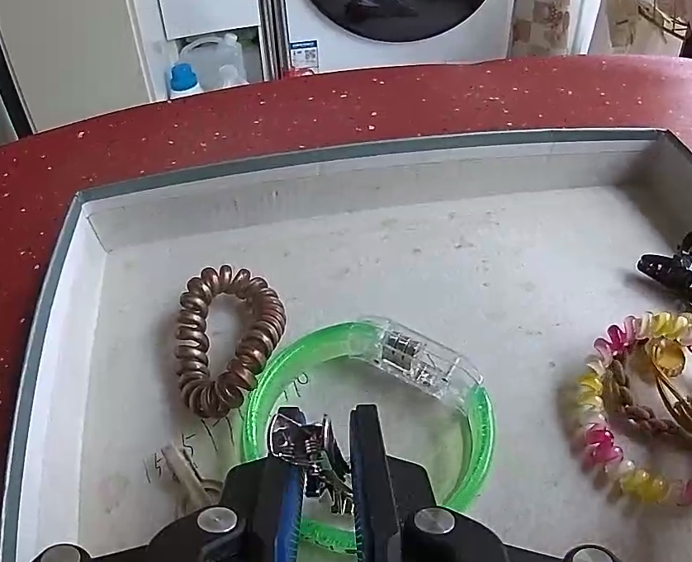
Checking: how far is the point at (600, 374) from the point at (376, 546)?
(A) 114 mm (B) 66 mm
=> A
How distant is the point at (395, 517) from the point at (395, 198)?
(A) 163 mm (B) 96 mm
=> A
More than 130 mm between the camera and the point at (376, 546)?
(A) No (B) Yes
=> A
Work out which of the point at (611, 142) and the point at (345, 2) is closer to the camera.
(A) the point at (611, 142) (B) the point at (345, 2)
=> A
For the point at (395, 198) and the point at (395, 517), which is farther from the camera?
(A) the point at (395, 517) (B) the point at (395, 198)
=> B
